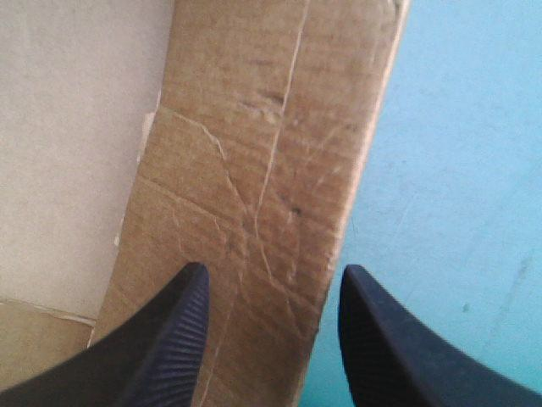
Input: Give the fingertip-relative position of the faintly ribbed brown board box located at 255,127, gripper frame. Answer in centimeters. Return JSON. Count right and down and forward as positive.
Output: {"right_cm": -0.6, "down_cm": -4.2, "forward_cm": 3.3}
